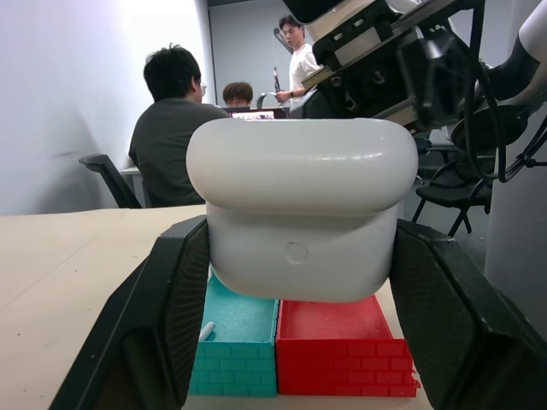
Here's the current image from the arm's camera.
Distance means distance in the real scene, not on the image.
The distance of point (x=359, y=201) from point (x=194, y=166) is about 1.6 inches.
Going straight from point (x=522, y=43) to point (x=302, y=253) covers 11.8 inches.
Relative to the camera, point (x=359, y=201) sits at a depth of 3.0 inches.
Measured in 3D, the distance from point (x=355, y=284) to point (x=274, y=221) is 1.1 inches.
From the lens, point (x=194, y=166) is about 3.3 inches away.
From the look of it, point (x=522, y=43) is 10.5 inches from the camera.
